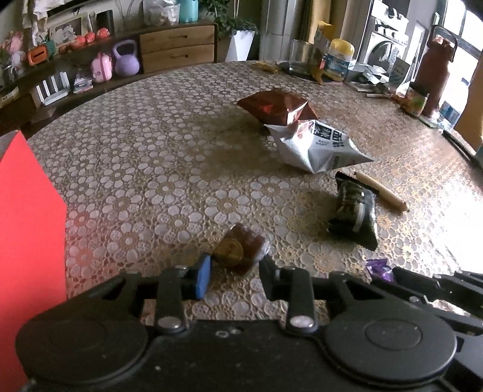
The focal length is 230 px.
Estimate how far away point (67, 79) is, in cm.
106.6
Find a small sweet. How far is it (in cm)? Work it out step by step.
Position in the image: (242, 248)
Edges: (228, 269), (254, 232)
Size in pixels = √((254 - 228)² + (269 - 232)²) = 45 px
Real size ≈ 3.0 cm
Distance from the camera = focal length × real size / size in pixels = 230 × 3.0 / 45 = 15.3 cm
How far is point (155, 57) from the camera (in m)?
1.175
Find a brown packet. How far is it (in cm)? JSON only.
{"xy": [275, 106], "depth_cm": 25.9}
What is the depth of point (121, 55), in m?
1.090
